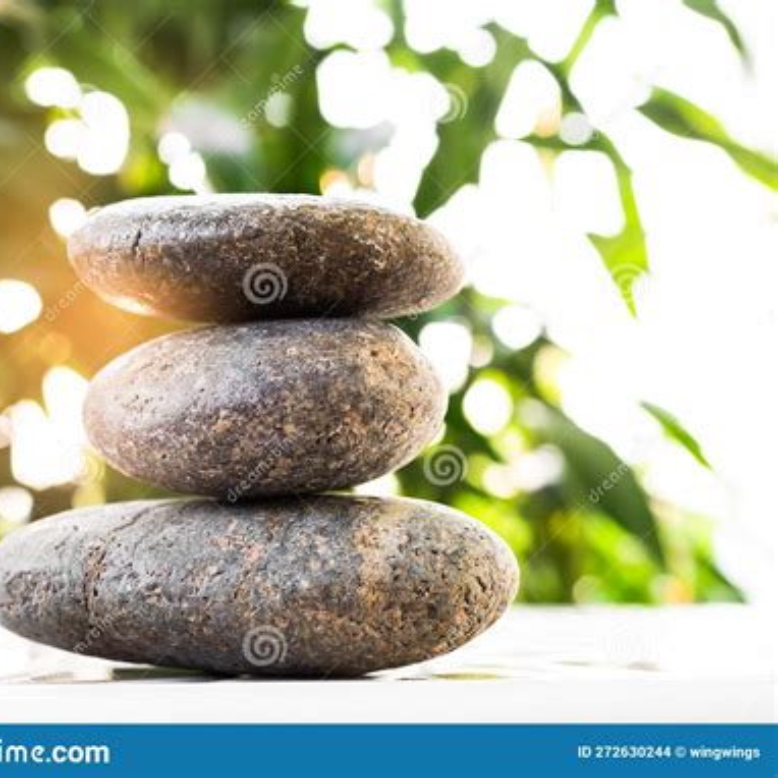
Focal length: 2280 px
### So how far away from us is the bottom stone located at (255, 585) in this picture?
Approximately 515 millimeters.

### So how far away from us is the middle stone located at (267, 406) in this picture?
Approximately 517 millimeters.

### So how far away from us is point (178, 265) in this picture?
Approximately 528 millimeters.

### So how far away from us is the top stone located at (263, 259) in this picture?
Approximately 524 millimeters.

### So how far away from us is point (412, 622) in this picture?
Approximately 517 millimeters.

